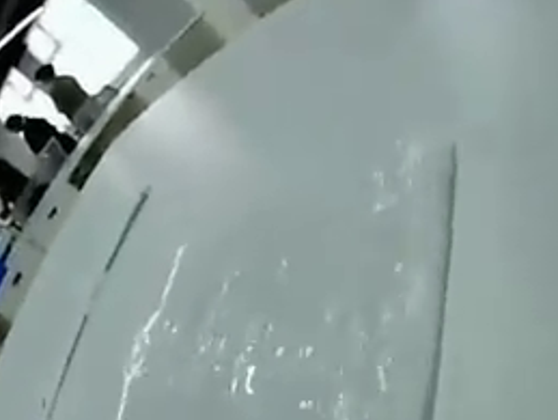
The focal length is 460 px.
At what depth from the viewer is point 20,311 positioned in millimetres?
885

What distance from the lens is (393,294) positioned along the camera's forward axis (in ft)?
0.55

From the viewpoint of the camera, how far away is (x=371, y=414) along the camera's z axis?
0.456 ft

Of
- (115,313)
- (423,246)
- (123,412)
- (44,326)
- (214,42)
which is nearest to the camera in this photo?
(423,246)

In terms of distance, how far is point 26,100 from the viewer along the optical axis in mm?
5610

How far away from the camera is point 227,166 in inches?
15.20

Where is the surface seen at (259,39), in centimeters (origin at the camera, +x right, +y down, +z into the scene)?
(-4.0, -27.0, 69.1)

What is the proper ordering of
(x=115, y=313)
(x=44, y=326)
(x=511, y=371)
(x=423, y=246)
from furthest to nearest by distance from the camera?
(x=44, y=326)
(x=115, y=313)
(x=423, y=246)
(x=511, y=371)

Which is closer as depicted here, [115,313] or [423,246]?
[423,246]

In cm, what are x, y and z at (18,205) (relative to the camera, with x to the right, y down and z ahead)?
(-228.3, -14.7, 352.5)

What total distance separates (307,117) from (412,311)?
212 mm

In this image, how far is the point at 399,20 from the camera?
1.153 ft

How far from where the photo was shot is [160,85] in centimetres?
305.8

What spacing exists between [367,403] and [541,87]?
16.1cm

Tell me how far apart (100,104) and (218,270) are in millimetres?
4324

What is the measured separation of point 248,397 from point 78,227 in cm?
73.7

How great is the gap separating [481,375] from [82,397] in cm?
32.7

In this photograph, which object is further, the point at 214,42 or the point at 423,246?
the point at 214,42

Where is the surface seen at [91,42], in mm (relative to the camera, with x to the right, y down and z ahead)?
(-2347, -2111, 5022)

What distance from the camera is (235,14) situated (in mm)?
4326

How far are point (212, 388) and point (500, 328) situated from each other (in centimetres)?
14.4

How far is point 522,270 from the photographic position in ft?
0.44
